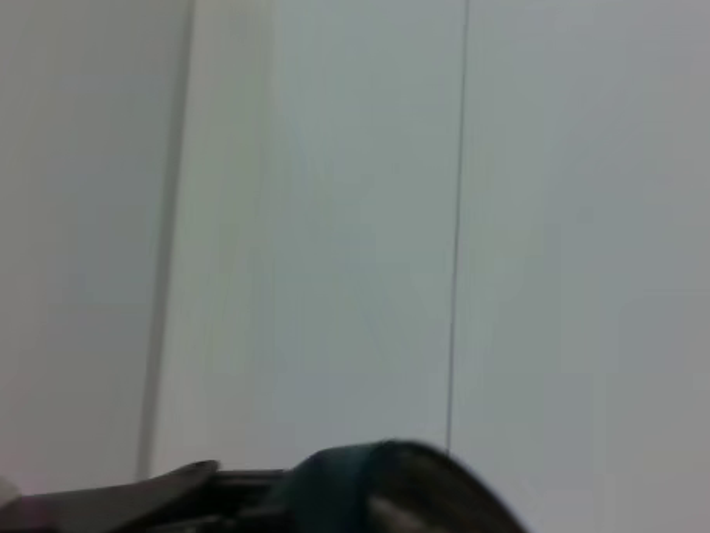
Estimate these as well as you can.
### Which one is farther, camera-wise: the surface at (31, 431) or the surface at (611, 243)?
The more distant is the surface at (31, 431).

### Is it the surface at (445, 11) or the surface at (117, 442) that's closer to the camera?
It looks like the surface at (445, 11) is nearer.

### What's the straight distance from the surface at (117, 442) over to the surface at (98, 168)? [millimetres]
Straight line: 385 mm.

